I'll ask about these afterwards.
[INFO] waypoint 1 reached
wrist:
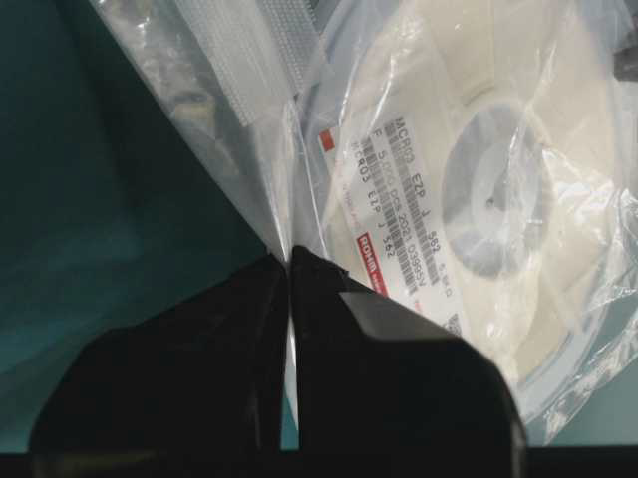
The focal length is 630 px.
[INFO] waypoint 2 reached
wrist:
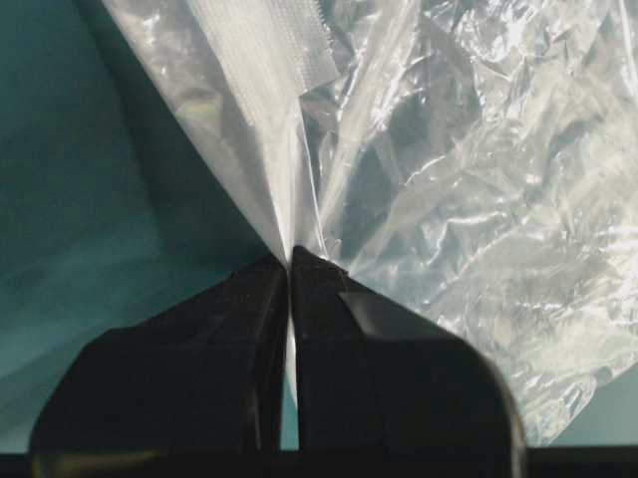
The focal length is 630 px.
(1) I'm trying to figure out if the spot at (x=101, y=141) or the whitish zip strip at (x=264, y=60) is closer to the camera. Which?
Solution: The spot at (x=101, y=141).
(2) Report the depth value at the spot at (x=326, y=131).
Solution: 0.178 metres.
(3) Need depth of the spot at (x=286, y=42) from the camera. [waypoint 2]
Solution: 0.169 metres.
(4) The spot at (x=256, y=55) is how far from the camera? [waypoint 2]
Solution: 0.165 metres.
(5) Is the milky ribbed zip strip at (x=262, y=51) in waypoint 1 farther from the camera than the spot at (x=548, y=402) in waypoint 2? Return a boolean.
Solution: False
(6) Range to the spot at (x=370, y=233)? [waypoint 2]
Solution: 0.187 metres.
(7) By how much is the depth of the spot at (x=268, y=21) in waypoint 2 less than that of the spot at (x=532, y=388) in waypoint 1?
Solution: 0.081 metres.
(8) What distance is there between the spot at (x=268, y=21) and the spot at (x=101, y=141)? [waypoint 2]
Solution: 0.058 metres.
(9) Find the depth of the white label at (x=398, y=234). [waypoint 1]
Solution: 0.190 metres.
